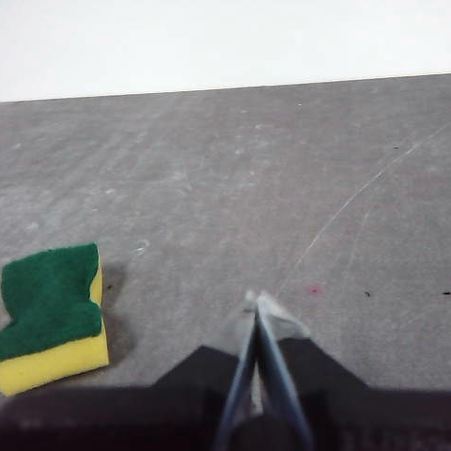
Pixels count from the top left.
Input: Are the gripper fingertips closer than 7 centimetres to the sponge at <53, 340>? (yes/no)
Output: no
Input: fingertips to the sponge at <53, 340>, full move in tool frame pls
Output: 11.7 centimetres left, then 7.8 centimetres down, then 8.8 centimetres forward
